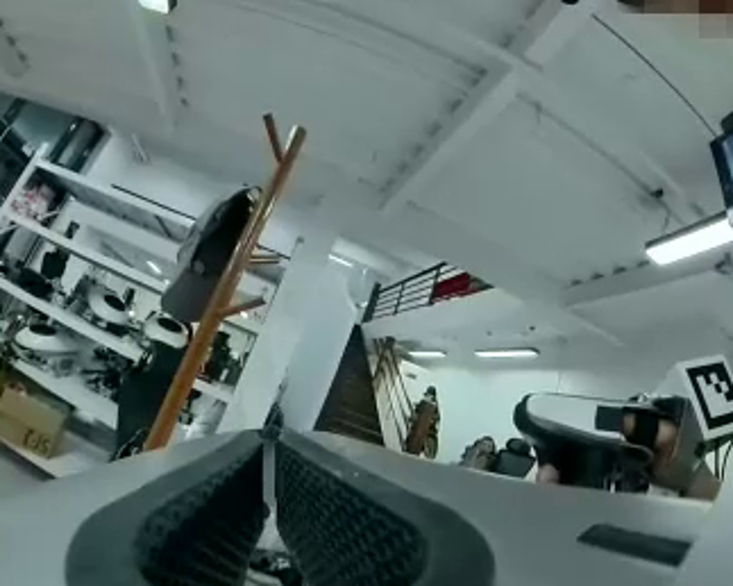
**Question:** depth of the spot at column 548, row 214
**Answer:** Around 2.55 m.

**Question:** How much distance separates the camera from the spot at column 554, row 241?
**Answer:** Around 2.86 m.

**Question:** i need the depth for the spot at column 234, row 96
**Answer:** Around 2.13 m.

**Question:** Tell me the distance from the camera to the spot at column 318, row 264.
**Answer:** Around 2.62 m.

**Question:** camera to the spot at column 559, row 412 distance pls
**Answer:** Around 0.25 m.

